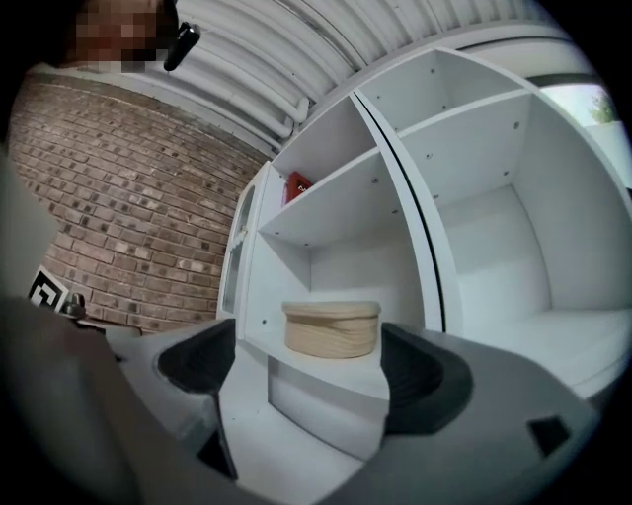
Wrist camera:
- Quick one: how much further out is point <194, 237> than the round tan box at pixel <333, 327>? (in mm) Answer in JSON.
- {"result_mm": 424}
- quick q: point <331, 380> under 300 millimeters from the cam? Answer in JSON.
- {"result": true}
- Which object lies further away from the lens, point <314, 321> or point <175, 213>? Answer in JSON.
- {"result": "point <175, 213>"}
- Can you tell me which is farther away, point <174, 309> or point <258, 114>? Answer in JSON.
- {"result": "point <258, 114>"}
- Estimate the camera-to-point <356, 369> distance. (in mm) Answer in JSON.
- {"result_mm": 166}
